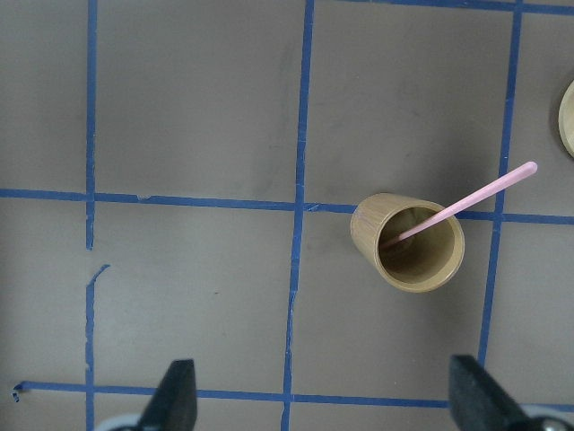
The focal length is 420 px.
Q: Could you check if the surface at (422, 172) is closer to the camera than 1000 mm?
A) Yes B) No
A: A)
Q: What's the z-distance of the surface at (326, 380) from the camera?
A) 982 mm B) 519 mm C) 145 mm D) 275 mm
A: B)
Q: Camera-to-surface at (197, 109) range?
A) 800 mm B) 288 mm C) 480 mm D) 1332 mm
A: C)
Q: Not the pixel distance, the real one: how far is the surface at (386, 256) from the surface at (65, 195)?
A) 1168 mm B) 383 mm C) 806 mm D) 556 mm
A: B)
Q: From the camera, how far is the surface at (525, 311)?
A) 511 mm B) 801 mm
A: A)
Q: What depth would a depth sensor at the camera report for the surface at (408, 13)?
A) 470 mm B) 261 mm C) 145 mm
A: A)
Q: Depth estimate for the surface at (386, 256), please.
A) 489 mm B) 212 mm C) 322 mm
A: A)
